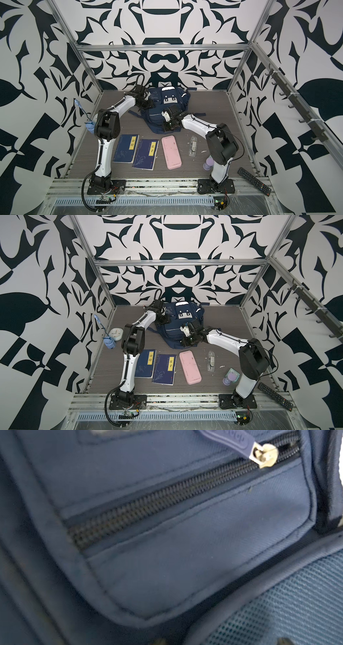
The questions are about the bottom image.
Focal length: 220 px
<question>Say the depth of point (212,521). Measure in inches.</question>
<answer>3.6 inches</answer>
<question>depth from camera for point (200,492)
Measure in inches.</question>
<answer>3.5 inches</answer>
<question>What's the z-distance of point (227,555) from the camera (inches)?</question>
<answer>3.8 inches</answer>
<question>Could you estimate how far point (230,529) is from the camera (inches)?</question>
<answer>3.8 inches</answer>
